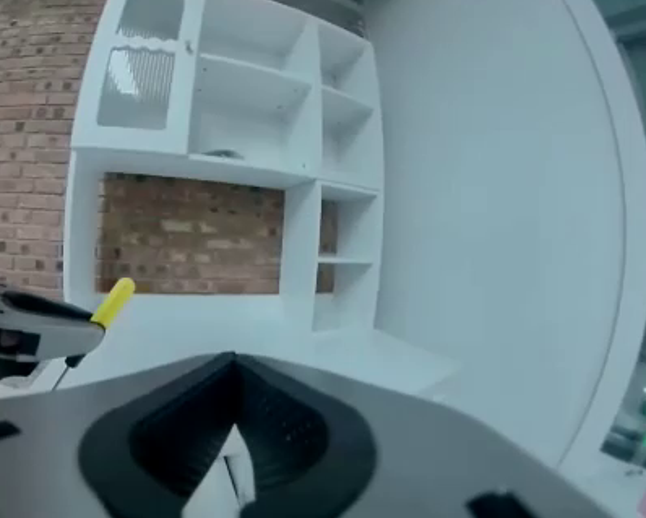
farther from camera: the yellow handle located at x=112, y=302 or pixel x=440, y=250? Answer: pixel x=440, y=250
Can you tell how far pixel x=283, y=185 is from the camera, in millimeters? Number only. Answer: 871
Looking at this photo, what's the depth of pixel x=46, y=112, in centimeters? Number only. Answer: 40.9
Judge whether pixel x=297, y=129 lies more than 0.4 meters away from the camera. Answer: Yes.
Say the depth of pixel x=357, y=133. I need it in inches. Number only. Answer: 37.1
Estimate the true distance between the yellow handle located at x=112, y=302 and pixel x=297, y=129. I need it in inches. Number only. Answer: 31.9
